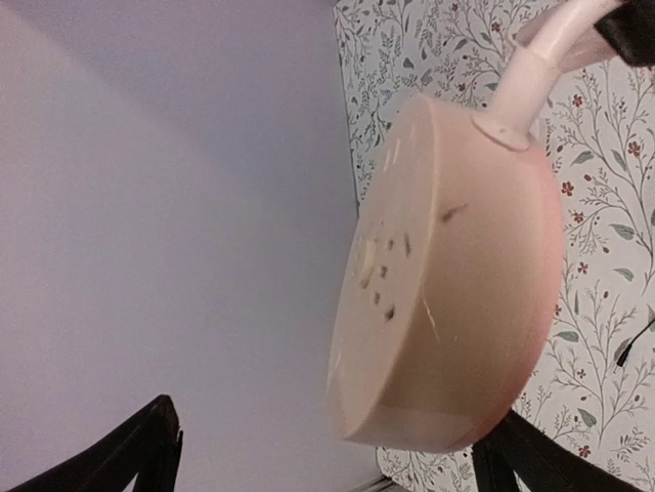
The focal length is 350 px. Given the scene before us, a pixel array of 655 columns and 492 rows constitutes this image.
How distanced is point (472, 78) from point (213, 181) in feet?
1.454

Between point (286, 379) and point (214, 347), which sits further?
point (286, 379)

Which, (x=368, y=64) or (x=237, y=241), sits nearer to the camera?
(x=237, y=241)

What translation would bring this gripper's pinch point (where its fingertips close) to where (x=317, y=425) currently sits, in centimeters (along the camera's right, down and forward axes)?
(-1.4, 31.5, 53.7)

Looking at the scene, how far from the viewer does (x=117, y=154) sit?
48.9 cm

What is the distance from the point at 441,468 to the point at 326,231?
0.503 m

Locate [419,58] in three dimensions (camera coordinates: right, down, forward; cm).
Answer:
(15.9, -30.4, 51.9)

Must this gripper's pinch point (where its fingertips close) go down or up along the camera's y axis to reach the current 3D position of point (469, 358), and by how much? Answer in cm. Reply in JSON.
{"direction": "up", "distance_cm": 3.3}

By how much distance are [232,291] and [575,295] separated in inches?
20.06

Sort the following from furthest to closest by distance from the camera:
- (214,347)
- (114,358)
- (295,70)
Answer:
(295,70)
(214,347)
(114,358)

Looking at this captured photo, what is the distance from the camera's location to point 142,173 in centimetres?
51.0

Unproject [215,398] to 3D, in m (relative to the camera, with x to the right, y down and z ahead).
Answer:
(-0.188, 0.271, 0.541)

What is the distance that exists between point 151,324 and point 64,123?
1.191 ft

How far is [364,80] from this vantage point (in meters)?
0.648

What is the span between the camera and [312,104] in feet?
2.215

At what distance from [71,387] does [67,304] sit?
136 millimetres

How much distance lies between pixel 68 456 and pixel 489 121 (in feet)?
2.262

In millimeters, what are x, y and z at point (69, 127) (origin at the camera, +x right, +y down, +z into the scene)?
(-418, -185, 447)

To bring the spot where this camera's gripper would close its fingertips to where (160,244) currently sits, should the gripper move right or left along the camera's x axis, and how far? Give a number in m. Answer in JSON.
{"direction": "left", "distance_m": 0.264}

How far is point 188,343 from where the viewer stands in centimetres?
52.9

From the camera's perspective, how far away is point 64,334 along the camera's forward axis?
16.88 inches

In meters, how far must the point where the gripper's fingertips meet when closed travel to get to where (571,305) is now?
0.381

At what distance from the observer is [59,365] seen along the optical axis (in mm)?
418

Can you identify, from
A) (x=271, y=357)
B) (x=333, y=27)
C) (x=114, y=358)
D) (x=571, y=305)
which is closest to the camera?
(x=571, y=305)

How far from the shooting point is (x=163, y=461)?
8.0 centimetres

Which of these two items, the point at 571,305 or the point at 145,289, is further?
the point at 145,289

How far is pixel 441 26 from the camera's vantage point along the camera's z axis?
46.4cm
